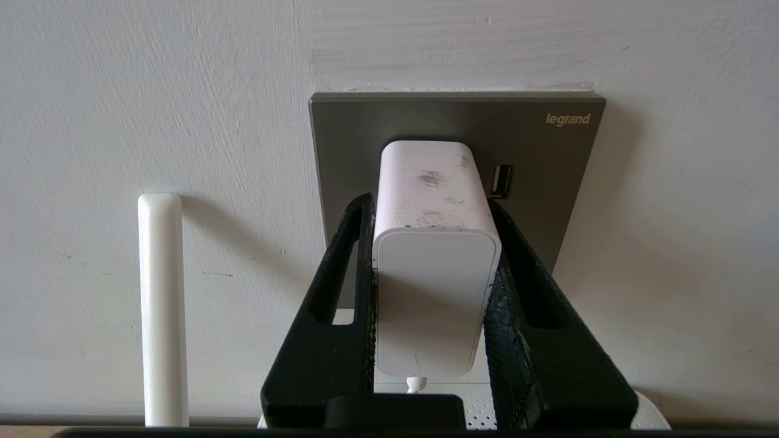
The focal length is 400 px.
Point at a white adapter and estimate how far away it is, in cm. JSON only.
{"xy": [435, 261], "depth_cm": 9.5}
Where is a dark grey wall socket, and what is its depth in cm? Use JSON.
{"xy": [548, 157], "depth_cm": 12.5}
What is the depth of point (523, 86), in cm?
12.0
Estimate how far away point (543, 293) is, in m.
0.089
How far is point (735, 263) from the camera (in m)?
0.156
